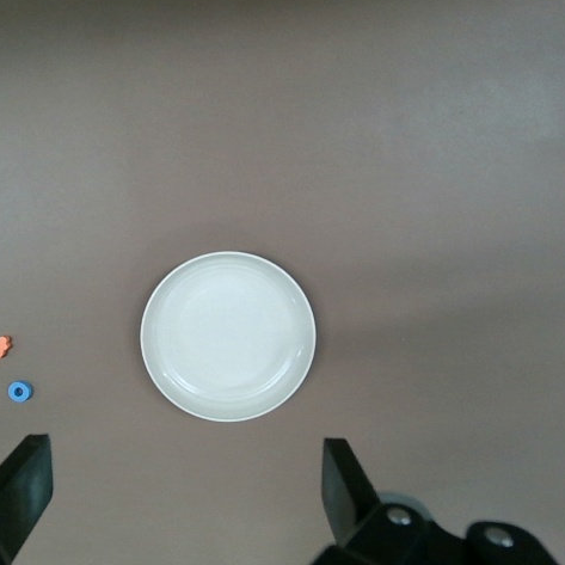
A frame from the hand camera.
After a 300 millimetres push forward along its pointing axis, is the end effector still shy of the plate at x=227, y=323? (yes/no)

yes

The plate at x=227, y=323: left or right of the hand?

right

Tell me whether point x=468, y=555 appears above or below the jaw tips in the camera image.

below

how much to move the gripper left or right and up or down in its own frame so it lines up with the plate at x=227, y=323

right by 21 millimetres and down by 34 millimetres

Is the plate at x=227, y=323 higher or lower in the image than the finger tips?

higher

